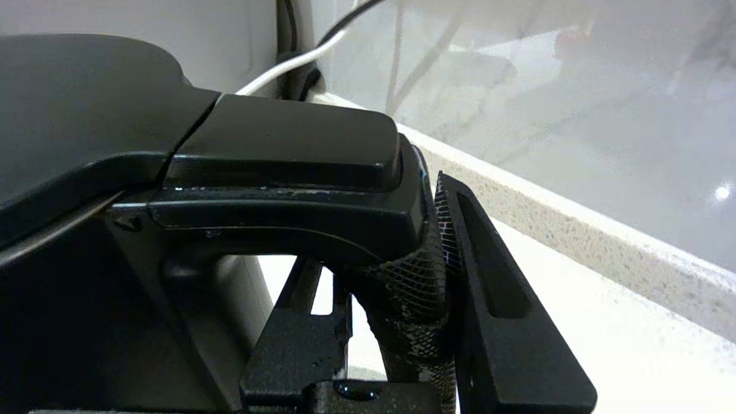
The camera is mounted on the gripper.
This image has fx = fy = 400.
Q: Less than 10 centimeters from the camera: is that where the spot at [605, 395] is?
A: No
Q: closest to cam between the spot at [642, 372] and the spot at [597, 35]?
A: The spot at [642, 372], it seems.
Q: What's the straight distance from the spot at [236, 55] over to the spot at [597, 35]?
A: My estimate is 39.5 centimeters.
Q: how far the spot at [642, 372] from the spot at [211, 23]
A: Somewhere around 51.5 centimeters.
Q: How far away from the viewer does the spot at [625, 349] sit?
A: It's roughly 27.0 centimeters from the lens.
